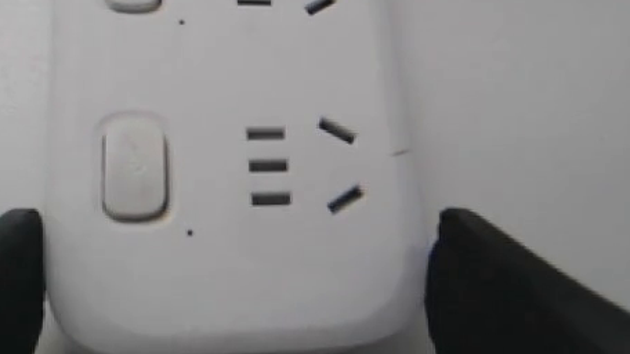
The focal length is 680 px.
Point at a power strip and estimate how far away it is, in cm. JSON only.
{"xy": [232, 203], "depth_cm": 12.1}
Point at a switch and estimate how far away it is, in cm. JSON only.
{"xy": [134, 143], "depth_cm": 12.4}
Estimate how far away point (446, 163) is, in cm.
16.4
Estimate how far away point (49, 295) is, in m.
0.116
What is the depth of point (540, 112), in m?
0.173
